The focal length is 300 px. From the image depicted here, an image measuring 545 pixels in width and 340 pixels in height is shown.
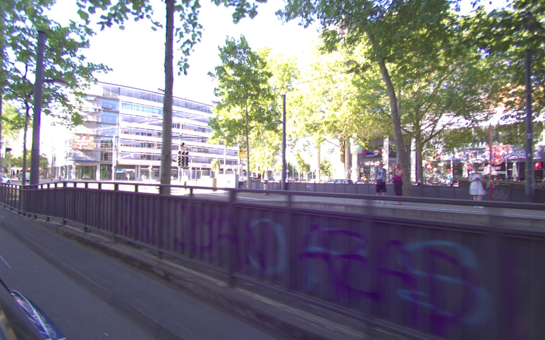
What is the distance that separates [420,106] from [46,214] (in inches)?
1309

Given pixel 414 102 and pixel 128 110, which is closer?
pixel 414 102

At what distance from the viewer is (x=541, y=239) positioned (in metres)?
7.47

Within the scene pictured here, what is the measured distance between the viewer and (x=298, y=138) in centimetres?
3811

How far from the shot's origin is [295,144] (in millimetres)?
41575

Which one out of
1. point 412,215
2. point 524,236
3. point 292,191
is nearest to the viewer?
point 524,236

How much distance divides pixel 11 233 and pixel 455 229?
38.7 ft

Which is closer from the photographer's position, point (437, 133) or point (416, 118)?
point (416, 118)

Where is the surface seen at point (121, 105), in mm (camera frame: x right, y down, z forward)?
(-40170, -16626, 78235)

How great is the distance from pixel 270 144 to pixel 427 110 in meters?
22.0

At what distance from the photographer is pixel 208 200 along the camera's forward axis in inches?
718

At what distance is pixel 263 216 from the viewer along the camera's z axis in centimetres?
1096

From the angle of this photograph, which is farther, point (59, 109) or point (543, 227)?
point (59, 109)

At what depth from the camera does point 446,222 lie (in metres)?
9.96

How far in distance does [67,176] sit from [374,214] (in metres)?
87.5

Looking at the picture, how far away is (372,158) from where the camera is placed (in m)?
61.8

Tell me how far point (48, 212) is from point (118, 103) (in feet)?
267

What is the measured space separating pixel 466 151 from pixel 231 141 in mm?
45274

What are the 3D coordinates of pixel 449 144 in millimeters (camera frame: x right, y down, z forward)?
(21092, -2915, 35411)

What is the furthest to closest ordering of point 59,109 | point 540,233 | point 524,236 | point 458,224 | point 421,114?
point 421,114 → point 59,109 → point 458,224 → point 540,233 → point 524,236

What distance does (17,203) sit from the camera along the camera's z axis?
10.0m

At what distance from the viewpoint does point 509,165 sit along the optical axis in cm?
4725

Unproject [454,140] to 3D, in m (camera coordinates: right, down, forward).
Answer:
(21.50, -3.42, 35.10)
